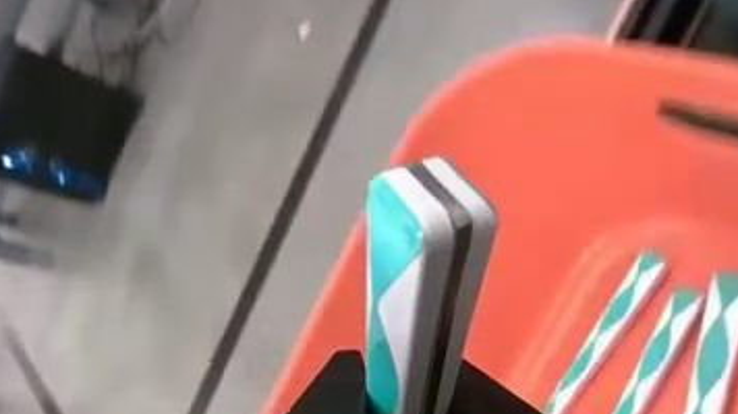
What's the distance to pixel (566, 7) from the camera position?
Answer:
1.50 meters.
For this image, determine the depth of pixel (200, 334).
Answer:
1.99 meters.
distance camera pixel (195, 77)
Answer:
2.47 meters.
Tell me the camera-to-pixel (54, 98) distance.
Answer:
2.52 meters.
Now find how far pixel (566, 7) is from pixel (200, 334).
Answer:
1.34 meters.
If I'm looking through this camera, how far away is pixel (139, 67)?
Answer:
2.79 meters.
